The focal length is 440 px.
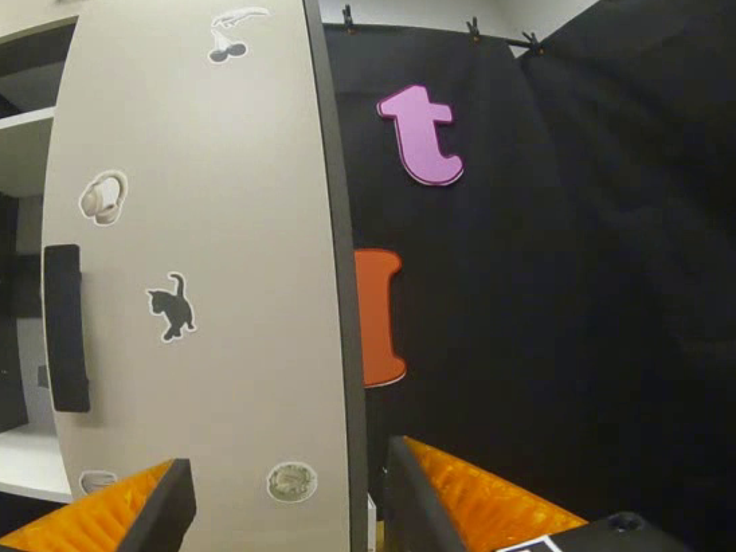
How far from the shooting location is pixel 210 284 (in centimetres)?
31.5

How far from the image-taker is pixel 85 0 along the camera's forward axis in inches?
13.10

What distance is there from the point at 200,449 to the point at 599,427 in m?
1.004

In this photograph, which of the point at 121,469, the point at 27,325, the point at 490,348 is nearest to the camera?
the point at 121,469

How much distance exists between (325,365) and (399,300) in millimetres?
605

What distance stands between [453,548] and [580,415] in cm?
111.6

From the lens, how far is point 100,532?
0.079 meters

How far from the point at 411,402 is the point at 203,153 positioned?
76.2 centimetres

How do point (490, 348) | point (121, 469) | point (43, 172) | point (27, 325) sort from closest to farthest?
point (121, 469), point (43, 172), point (27, 325), point (490, 348)

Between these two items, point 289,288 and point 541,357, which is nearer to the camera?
point 289,288

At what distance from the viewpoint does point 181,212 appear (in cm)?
31.6

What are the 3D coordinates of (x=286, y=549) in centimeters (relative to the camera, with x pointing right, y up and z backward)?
(-5.7, -27.9, -30.9)

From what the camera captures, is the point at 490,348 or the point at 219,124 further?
the point at 490,348

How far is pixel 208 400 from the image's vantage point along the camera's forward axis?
30.6cm

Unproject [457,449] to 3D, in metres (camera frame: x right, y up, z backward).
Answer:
(0.226, -0.453, -0.925)

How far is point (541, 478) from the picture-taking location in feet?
3.157

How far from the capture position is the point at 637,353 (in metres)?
0.876

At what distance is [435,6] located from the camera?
1937mm

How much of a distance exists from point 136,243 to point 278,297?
12.6cm

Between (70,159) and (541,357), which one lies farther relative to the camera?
(541,357)

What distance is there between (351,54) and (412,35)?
0.754ft

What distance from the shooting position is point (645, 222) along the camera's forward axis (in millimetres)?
877

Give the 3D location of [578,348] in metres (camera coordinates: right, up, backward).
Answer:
(0.555, -0.208, -1.016)
